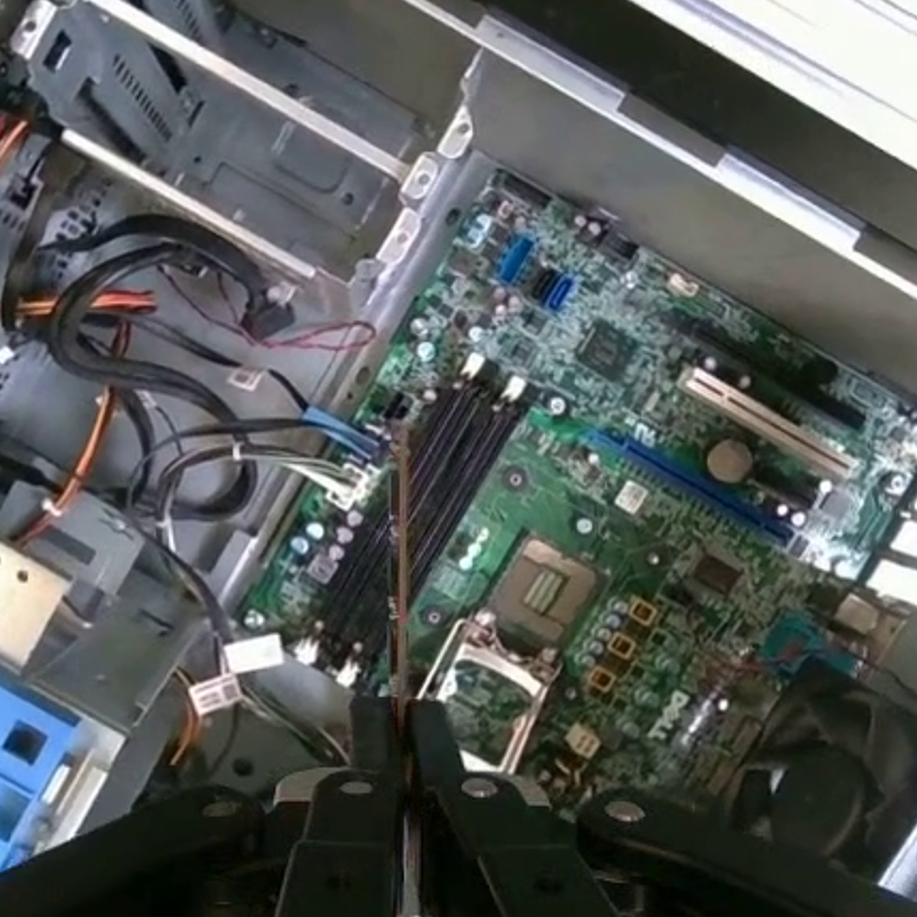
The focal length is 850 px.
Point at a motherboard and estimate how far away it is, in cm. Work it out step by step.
Position in the image: (657, 484)
Edges: (473, 754), (740, 303)
Size in pixels = √((740 - 473)² + (754 - 303)²) = 524 px
True size ≈ 24.3 cm
Distance from the camera = focal length · true size / size in pixels = 850 · 24.3 / 524 = 39.4 cm
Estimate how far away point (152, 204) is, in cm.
32.1
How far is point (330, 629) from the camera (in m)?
0.392
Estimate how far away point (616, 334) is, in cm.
38.3
